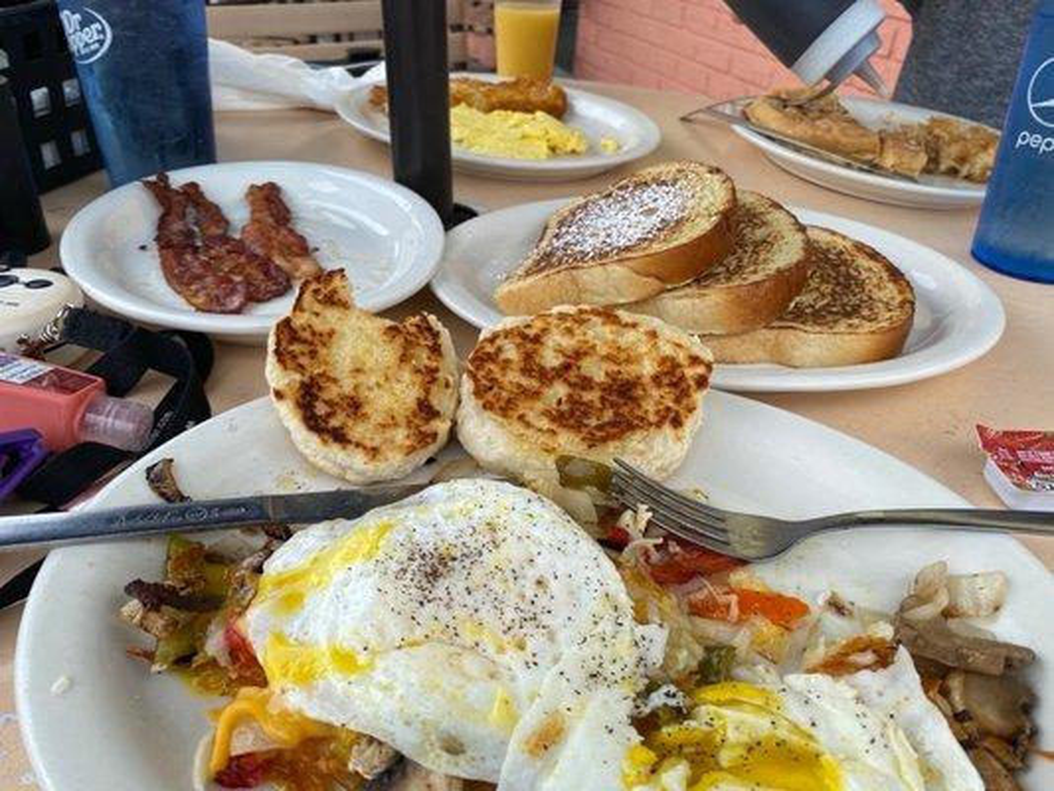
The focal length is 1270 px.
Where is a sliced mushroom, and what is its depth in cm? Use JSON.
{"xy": [960, 647], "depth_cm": 39.7}
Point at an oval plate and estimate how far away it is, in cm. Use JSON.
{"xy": [930, 275], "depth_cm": 62.7}
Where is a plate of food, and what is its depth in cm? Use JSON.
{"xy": [736, 285], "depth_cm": 54.9}
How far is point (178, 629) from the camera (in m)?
0.391
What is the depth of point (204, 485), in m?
0.438
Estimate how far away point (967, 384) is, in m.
0.560
